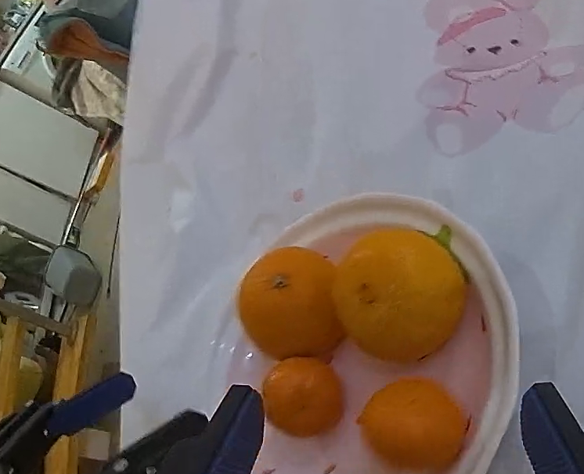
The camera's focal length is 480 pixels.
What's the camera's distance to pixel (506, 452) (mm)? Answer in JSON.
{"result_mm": 174}
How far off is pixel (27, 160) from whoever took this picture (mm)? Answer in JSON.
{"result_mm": 2294}
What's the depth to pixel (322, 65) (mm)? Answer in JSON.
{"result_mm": 374}
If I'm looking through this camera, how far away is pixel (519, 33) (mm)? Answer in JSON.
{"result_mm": 260}
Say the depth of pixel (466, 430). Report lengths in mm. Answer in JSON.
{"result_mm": 189}
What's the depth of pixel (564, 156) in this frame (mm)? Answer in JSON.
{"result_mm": 210}
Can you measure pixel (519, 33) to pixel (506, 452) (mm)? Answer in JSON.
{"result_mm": 244}
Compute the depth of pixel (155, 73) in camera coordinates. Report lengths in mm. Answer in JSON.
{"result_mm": 470}
